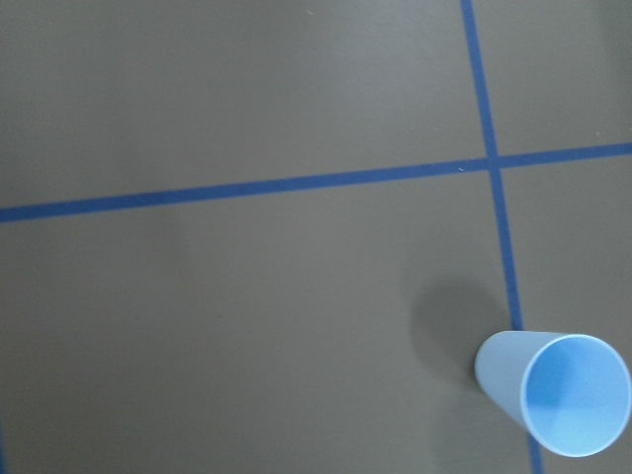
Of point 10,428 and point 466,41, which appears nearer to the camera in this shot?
point 10,428

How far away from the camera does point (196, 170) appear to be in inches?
13.45

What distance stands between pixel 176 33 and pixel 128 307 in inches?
8.13

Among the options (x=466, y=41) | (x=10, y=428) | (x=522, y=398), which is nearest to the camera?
(x=522, y=398)

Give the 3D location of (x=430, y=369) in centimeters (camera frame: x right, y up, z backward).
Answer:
(9.0, -10.3, -36.2)

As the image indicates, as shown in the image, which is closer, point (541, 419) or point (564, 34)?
point (541, 419)

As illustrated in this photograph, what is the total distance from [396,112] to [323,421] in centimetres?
24.7

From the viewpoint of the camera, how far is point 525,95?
0.379 meters

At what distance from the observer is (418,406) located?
1.179 feet

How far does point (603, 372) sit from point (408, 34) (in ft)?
0.945

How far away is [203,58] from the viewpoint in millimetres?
345

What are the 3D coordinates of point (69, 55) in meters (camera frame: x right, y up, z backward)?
(-0.179, 0.133, -0.332)

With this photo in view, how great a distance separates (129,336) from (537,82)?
0.380 metres

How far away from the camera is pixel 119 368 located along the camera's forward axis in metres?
0.330

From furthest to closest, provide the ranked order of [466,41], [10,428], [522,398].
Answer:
1. [466,41]
2. [10,428]
3. [522,398]

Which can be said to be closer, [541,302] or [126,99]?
[126,99]

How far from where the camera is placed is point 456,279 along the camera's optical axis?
0.367 m

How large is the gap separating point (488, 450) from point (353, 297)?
0.543ft

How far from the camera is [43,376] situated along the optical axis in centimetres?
32.3

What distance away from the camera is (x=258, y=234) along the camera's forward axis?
0.346 meters

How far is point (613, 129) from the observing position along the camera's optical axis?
1.276 ft

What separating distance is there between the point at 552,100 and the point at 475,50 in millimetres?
77

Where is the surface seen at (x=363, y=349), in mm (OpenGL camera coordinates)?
(37, -85, -355)
